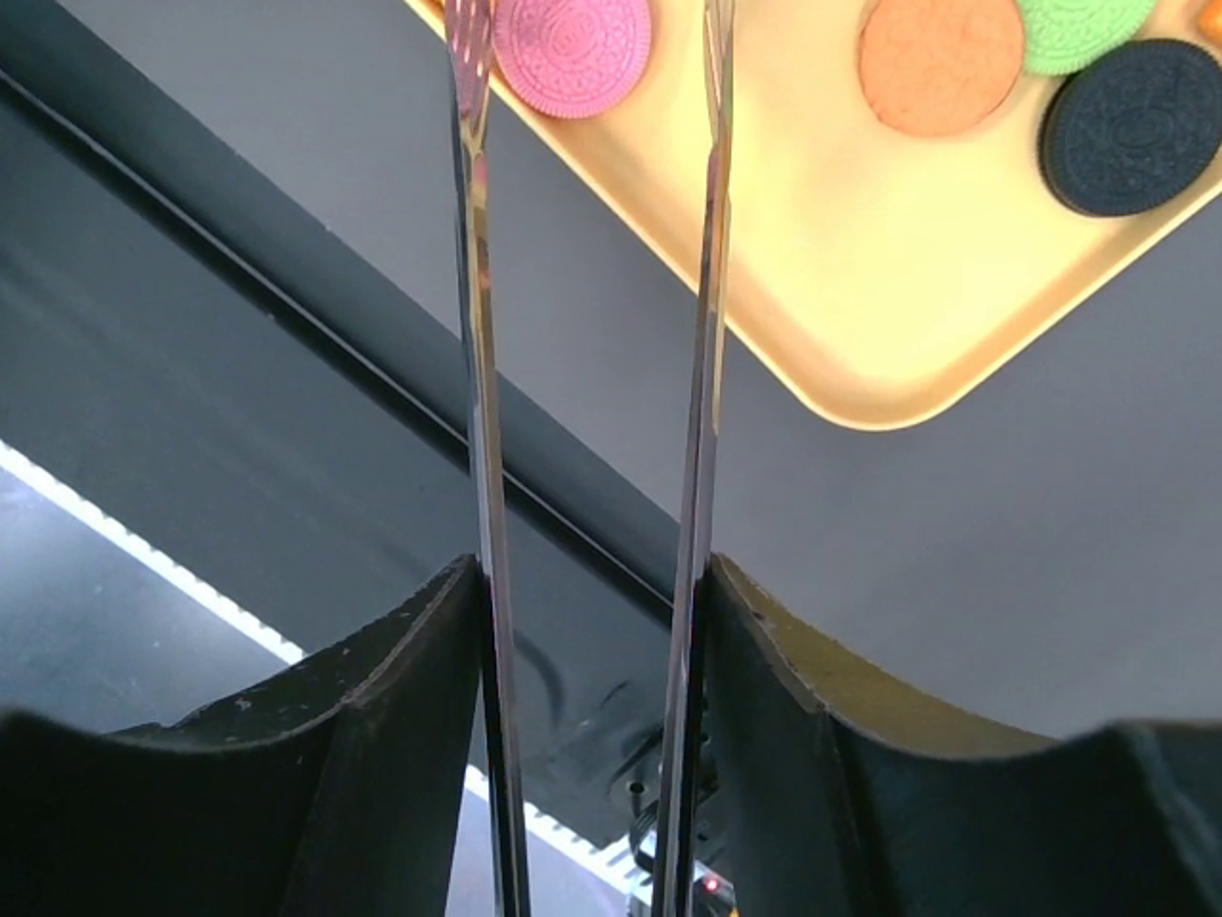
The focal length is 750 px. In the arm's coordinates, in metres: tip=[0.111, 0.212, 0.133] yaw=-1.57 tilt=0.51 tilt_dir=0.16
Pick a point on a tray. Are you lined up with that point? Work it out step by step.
Tray: pixel (898, 262)
Going straight down, the gripper lands at: (628, 394)
Offset right in the image ~ 0.086 m
Offset up in the image ~ 0.049 m
Image right, in the arm's axes = (cos(yaw), sin(yaw)) = (cos(-1.57), sin(-1.57)) = (0.001, -1.000)
Image up, in the arm's axes = (-sin(yaw), cos(yaw)) = (1.000, 0.001)
Move = offset right * image right + offset up * image up = 0.086 * (0.001, -1.000) + 0.049 * (1.000, 0.001) = (0.049, -0.086) m
New position = tip + move = (0.111, 0.212) + (0.049, -0.086) = (0.160, 0.126) m
Length of the move = sqrt(0.049**2 + (-0.086)**2) = 0.099 m
Lined up (within 0.02 m)? 0.099 >= 0.02, so no
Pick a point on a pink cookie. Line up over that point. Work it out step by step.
Pink cookie: pixel (569, 56)
Going straight down, the gripper lands at: (628, 394)
Offset right in the image ~ -0.017 m
Offset up in the image ~ 0.105 m
Image right, in the arm's axes = (cos(yaw), sin(yaw)) = (cos(-1.57), sin(-1.57)) = (0.001, -1.000)
Image up, in the arm's axes = (-sin(yaw), cos(yaw)) = (1.000, 0.001)
Move = offset right * image right + offset up * image up = -0.017 * (0.001, -1.000) + 0.105 * (1.000, 0.001) = (0.105, 0.017) m
New position = tip + move = (0.111, 0.212) + (0.105, 0.017) = (0.216, 0.229) m
Length of the move = sqrt(0.105**2 + 0.017**2) = 0.106 m
Lined up to begin with (within 0.02 m)? 0.106 >= 0.02, so no
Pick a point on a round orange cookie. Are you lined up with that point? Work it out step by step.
Round orange cookie: pixel (940, 62)
Going straight down, the gripper lands at: (628, 394)
Offset right in the image ~ 0.085 m
Offset up in the image ~ 0.104 m
Image right, in the arm's axes = (cos(yaw), sin(yaw)) = (cos(-1.57), sin(-1.57)) = (0.001, -1.000)
Image up, in the arm's axes = (-sin(yaw), cos(yaw)) = (1.000, 0.001)
Move = offset right * image right + offset up * image up = 0.085 * (0.001, -1.000) + 0.104 * (1.000, 0.001) = (0.104, -0.085) m
New position = tip + move = (0.111, 0.212) + (0.104, -0.085) = (0.215, 0.127) m
Length of the move = sqrt(0.104**2 + (-0.085)**2) = 0.134 m
Lined up (within 0.02 m)? 0.134 >= 0.02, so no
